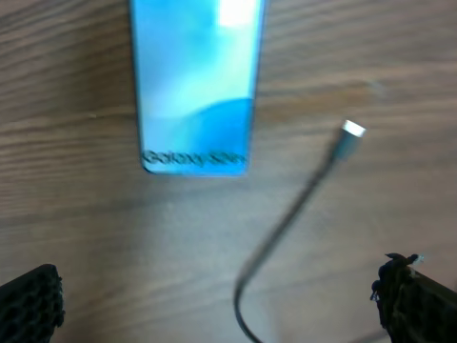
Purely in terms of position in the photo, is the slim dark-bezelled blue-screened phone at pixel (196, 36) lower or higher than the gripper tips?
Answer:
Higher
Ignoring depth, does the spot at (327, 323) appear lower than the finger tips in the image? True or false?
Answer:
True
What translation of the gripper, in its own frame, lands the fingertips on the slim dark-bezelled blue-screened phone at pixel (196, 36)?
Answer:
Left 0.3 in, up 2.5 in, forward 4.9 in
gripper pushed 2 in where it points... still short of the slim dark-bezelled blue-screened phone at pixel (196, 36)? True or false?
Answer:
True
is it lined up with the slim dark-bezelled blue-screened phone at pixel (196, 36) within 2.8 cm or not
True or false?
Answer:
False
